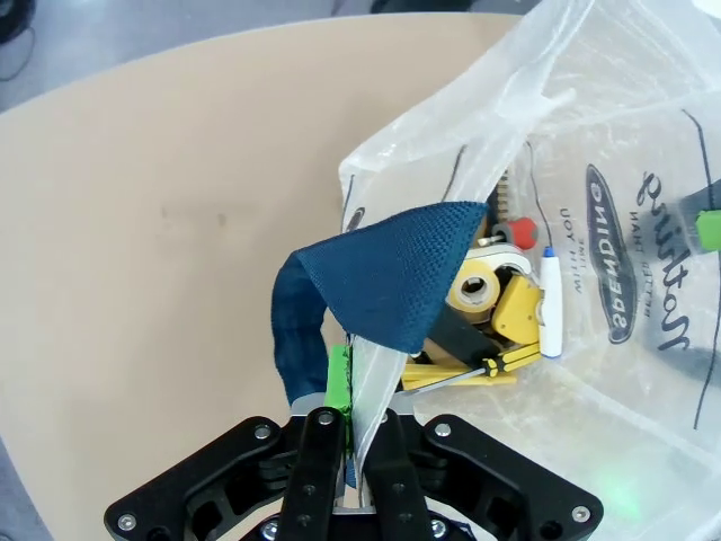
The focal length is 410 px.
Input: Along the viewing direction, how far away is the point at (x=100, y=452)? Report lengths in millimeters.
Output: Its depth is about 355 mm.
Input: For the log: distance between the point at (x=243, y=77) and the point at (x=215, y=502)? Report lengths in millimeters.
Output: roughly 387 mm
Input: What's the distance from my viewpoint to the point at (x=329, y=228)? Report lengths in millimeters.
Output: The point at (x=329, y=228) sits about 380 mm away.
Input: Quick one: depth of the point at (x=132, y=387)? Report lengths in millimeters.
Output: It's 359 mm away.
Input: Estimate the distance between the camera and the point at (x=215, y=502). Report lengths in millimeters.
Output: About 89 mm.
